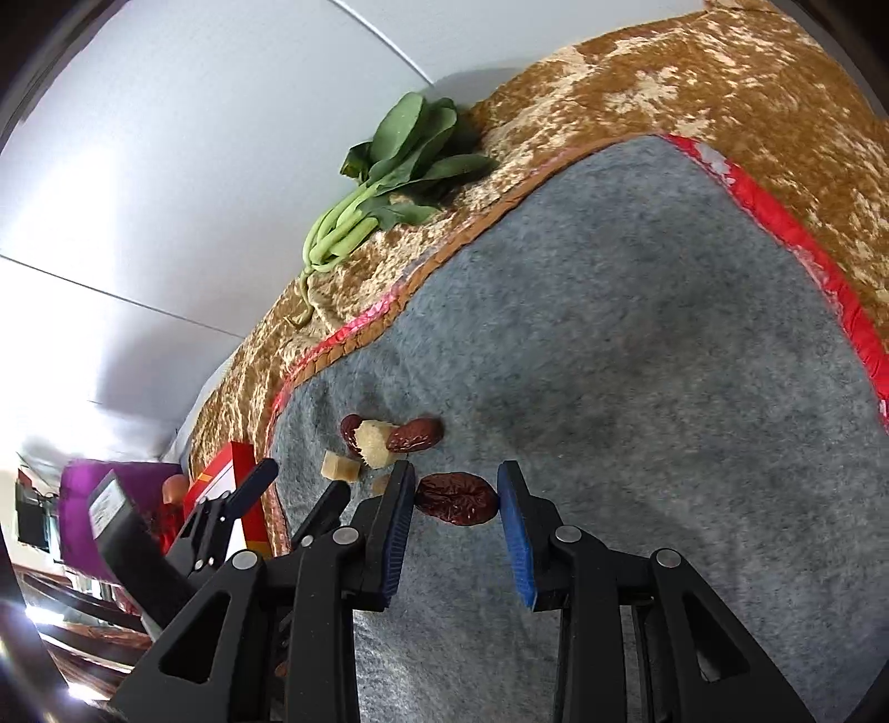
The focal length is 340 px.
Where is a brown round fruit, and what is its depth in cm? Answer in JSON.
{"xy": [458, 498], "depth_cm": 10.9}
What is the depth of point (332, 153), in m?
0.23
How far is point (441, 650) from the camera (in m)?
0.15
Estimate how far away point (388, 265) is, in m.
0.25
